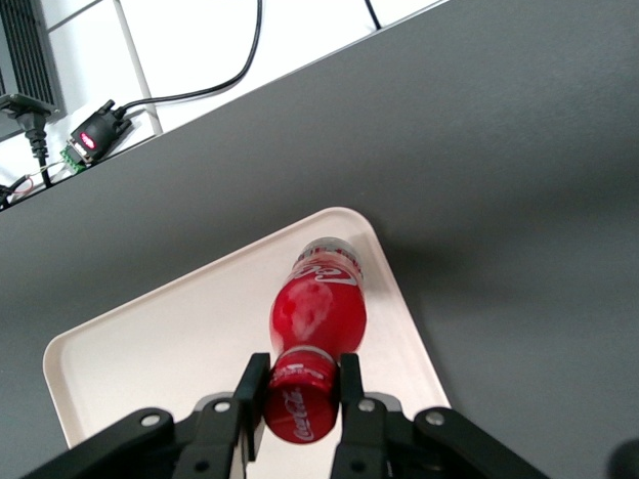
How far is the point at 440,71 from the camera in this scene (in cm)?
32.7

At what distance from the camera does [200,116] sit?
0.380 metres

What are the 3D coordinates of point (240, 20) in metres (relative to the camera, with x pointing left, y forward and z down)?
(0.077, 0.384, -0.214)

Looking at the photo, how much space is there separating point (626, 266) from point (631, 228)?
0.029 m

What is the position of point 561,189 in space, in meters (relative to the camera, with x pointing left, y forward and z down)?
(-0.190, 0.305, -0.039)

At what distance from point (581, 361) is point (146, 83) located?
47.2cm

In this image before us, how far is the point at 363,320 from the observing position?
200mm

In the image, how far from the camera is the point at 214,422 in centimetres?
10.4

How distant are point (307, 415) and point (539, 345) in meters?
0.250

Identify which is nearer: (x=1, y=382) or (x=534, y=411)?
(x=534, y=411)

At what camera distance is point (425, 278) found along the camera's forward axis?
0.329 metres

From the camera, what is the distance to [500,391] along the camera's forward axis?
31.5cm

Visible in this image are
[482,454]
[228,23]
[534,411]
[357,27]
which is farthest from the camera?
[228,23]

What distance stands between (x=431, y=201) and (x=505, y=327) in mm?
118

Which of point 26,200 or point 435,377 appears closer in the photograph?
point 435,377

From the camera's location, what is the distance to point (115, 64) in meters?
0.412

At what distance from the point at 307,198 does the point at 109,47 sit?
0.902ft

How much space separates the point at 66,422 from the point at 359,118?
0.420 m

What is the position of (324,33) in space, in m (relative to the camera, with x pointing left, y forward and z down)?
(-0.004, 0.364, -0.191)

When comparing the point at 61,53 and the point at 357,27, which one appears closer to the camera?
the point at 357,27

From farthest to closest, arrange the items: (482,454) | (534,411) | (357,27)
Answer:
(357,27) → (534,411) → (482,454)

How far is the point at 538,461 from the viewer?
30.8 centimetres

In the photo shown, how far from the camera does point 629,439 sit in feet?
0.964
